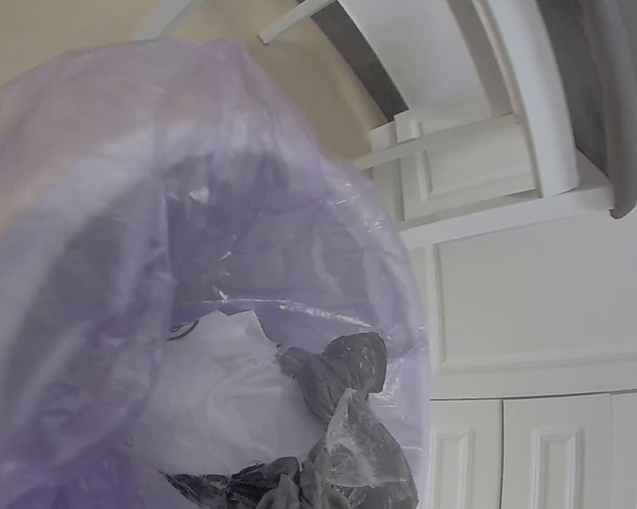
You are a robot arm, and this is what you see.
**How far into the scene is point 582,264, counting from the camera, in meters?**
0.490 meters

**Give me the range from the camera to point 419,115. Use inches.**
35.2 inches

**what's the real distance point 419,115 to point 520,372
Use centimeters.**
72.8 centimeters

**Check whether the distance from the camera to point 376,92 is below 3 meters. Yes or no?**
Yes

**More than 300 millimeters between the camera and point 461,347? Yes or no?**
Yes

